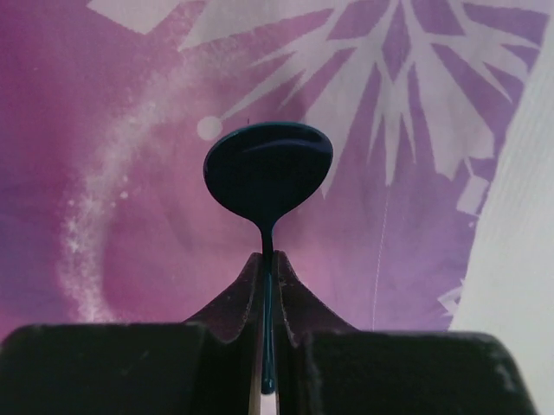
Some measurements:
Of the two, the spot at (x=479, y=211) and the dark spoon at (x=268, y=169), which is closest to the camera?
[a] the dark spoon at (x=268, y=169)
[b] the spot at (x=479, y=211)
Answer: [a] the dark spoon at (x=268, y=169)
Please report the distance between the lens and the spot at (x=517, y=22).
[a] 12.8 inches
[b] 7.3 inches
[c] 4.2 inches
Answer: [c] 4.2 inches
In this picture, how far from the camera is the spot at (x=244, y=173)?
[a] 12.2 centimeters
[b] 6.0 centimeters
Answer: [a] 12.2 centimeters
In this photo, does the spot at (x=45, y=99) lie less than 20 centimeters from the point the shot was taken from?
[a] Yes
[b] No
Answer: [a] Yes
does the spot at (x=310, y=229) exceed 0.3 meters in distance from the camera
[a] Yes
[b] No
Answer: [b] No
